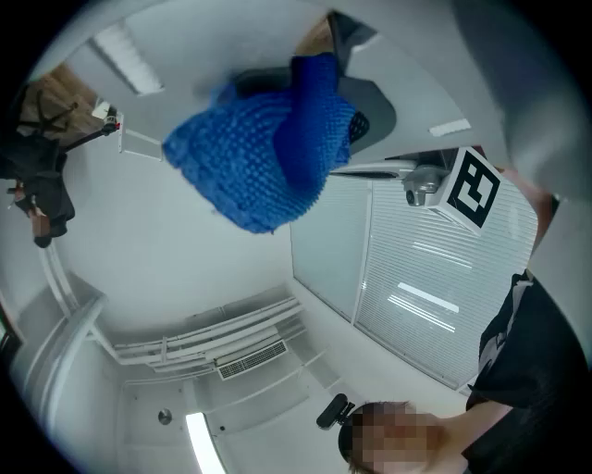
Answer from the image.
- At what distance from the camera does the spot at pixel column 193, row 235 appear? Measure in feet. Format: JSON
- {"estimate_ft": 4.6}
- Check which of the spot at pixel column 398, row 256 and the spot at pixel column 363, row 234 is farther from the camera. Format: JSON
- {"estimate": "spot at pixel column 363, row 234"}
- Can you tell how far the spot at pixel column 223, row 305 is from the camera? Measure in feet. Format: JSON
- {"estimate_ft": 5.8}
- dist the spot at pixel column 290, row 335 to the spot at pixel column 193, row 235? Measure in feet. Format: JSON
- {"estimate_ft": 6.3}
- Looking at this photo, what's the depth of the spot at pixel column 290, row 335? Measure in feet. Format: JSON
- {"estimate_ft": 6.2}
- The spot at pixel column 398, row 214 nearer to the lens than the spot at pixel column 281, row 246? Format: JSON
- {"estimate": true}
